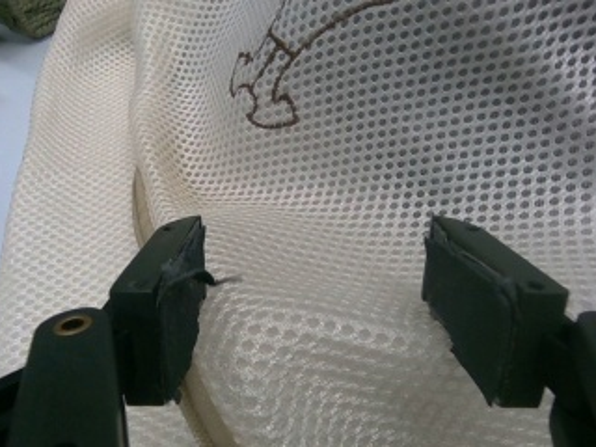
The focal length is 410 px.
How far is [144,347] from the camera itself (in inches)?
2.76

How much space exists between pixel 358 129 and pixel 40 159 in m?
0.156

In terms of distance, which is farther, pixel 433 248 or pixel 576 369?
pixel 433 248

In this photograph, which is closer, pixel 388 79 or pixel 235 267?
pixel 235 267

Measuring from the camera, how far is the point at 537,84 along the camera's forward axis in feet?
0.447

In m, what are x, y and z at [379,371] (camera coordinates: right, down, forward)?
(0.019, 0.035, 0.096)

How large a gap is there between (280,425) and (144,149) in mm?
138

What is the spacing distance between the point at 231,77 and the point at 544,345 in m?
0.155

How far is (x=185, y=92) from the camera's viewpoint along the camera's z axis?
191mm

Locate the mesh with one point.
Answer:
(406, 159)

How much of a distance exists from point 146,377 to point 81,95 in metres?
0.207

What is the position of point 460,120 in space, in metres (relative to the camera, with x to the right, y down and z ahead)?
(0.058, -0.037, 0.146)

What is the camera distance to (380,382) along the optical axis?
0.312 feet

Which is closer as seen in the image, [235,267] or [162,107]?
[235,267]

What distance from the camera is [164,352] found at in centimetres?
7.1

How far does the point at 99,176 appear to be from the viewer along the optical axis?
0.624 feet

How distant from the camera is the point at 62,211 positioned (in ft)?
0.576

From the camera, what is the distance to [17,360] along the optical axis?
0.407 feet
